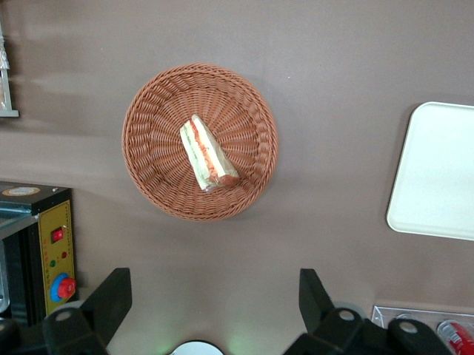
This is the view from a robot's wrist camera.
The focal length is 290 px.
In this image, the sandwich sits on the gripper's left.
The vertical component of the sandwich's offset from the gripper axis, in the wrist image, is 0.043 metres up.
